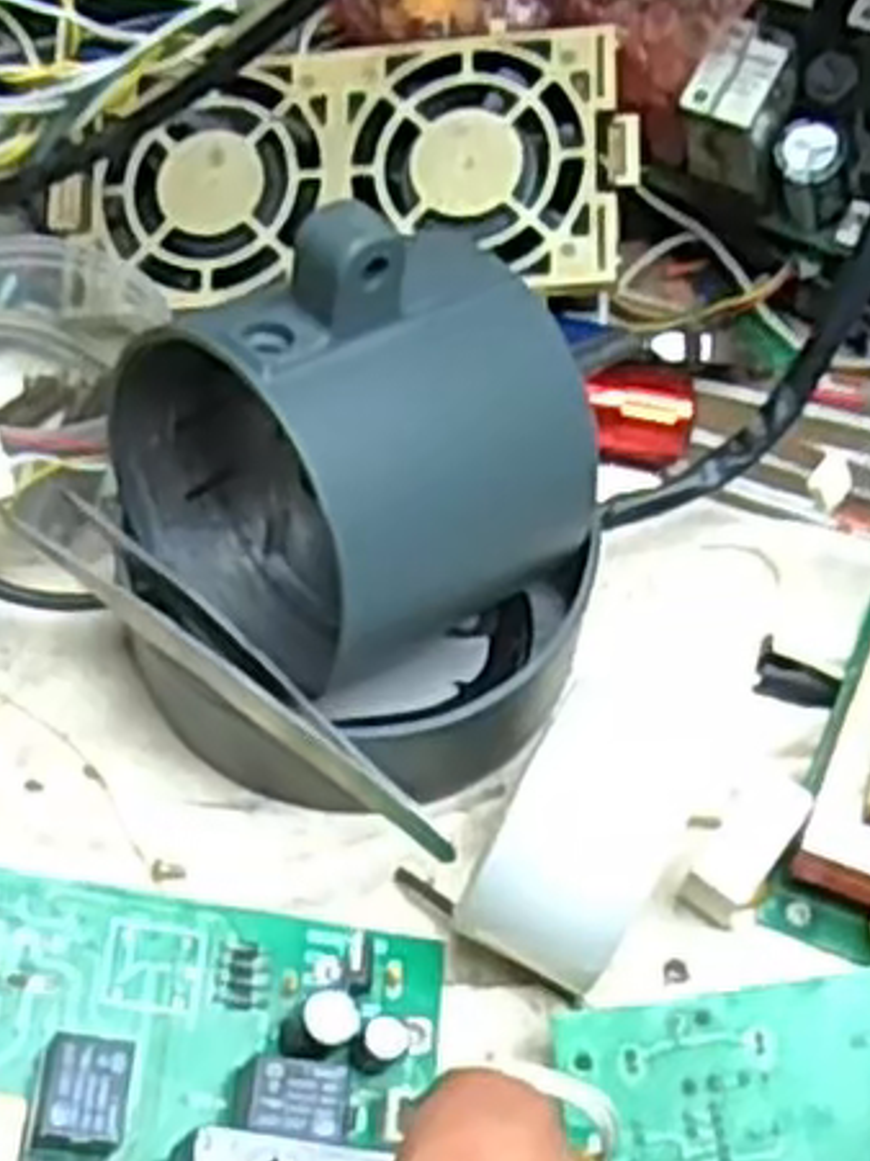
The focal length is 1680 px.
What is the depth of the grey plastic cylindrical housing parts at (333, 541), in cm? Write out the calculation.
Edges: (352, 201), (352, 810)
Actual size ≈ 12.5 cm
Size in pixels = 810 - 201 = 609 px
Depth = focal length * actual size / size in pixels = 1680 * 12.5 / 609 = 34.5 cm
